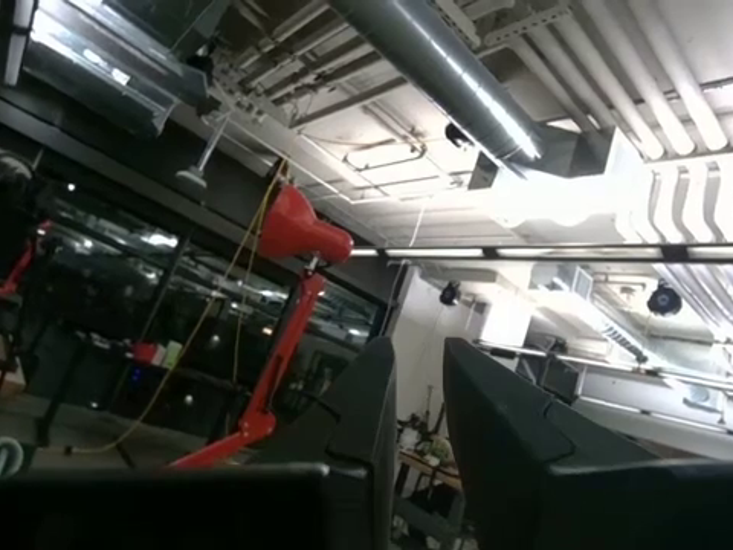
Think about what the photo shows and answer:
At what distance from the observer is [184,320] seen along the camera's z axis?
4575 millimetres

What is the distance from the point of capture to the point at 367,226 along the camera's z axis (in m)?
5.314

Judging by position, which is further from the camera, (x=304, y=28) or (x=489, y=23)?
(x=304, y=28)

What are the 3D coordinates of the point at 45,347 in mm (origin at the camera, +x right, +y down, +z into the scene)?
(-2569, 581, 4019)

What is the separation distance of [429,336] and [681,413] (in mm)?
2617

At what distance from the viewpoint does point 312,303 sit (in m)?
0.786

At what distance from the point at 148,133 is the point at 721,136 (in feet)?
14.149

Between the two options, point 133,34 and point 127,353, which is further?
point 127,353

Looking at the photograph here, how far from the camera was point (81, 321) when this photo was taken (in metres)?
4.164

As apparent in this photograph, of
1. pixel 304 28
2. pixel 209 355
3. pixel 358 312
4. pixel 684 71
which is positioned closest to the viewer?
pixel 684 71

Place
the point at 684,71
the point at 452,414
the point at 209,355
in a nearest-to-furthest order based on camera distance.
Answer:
the point at 452,414 → the point at 684,71 → the point at 209,355

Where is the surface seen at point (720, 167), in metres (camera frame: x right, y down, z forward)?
(1.910, -0.581, 2.587)

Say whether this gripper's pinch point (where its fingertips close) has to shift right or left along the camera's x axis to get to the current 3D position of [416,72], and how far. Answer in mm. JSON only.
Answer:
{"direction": "right", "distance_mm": 205}

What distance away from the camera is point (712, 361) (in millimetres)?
4671

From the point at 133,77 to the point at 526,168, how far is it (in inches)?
113.67

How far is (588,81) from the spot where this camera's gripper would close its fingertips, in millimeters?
2711

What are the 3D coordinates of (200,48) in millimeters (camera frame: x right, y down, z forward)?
(-1074, -1473, 3224)

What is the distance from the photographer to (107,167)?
4.394 meters

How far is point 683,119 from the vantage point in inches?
97.97

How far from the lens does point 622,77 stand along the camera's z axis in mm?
2317

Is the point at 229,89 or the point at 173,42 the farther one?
the point at 229,89

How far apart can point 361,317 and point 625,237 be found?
9.880ft

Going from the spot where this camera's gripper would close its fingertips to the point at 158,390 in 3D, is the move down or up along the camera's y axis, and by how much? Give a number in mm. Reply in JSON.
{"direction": "down", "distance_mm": 984}

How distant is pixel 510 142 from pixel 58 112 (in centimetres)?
381.8

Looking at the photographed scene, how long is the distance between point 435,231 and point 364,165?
1.000m

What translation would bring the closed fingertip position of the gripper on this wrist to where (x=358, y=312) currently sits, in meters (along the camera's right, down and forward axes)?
(-0.101, 0.388, 5.311)

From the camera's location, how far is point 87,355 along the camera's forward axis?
4.159 m
